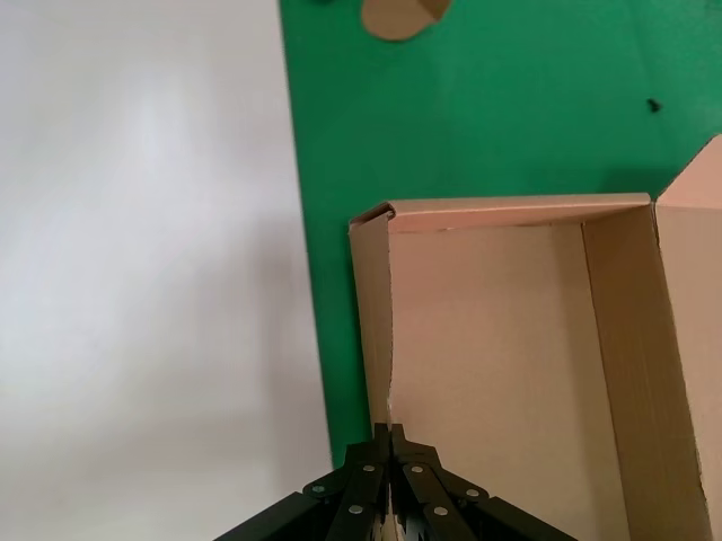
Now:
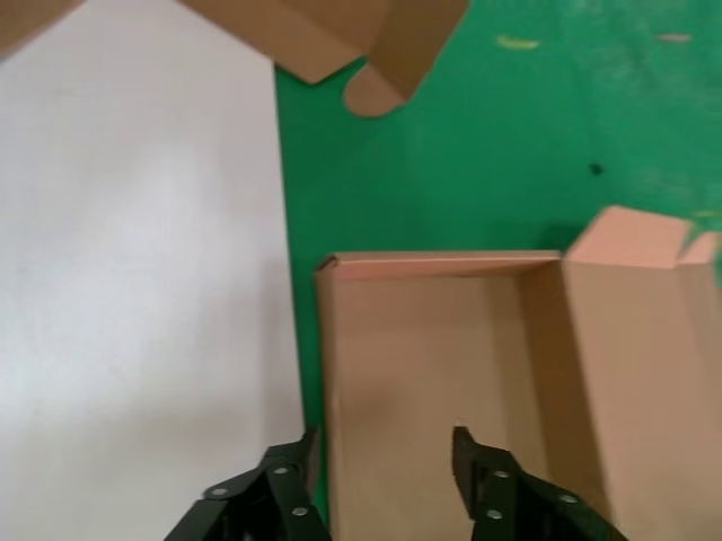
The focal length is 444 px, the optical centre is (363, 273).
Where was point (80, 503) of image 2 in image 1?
[57, 518]
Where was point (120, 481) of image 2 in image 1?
[107, 489]
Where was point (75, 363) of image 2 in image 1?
[42, 345]
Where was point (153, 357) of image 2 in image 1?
[142, 335]
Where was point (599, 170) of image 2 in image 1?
[657, 107]
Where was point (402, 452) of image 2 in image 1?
[446, 440]
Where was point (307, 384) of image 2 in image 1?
[331, 363]
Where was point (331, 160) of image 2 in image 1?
[349, 92]
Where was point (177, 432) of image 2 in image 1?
[176, 426]
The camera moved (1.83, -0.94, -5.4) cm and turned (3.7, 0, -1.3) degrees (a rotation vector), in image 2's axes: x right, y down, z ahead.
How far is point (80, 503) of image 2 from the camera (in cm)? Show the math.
Same point in image 1: (57, 518)
Lens distortion: small
With the camera's turn undone = (57, 518) rotated by (-3.7, 0, 1.3) degrees = (39, 549)
Disparity in y = 549 − 503 = 46 px
Pixels from centre = 549 − 273 = 276 px
Depth = (focal length × move down − pixels from centre × move ahead) ÷ disparity = (444 × (-0.94) − 276 × (-5.4)) ÷ 46 = (-417.36 − (-1490.4)) ÷ 46 = 1073.04 ÷ 46 = 23.3 cm
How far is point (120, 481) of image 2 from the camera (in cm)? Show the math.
Same point in image 1: (107, 489)
Lens distortion: small
With the camera's turn undone = (107, 489) rotated by (-3.7, 0, 1.3) degrees = (93, 519)
Disparity in y = 519 − 481 = 38 px
Pixels from centre = 519 − 273 = 246 px
Depth = (focal length × move down − pixels from centre × move ahead) ÷ disparity = (444 × (-0.94) − 246 × (-5.4)) ÷ 38 = (-417.36 − (-1328.4)) ÷ 38 = 911.04 ÷ 38 = 24.0 cm
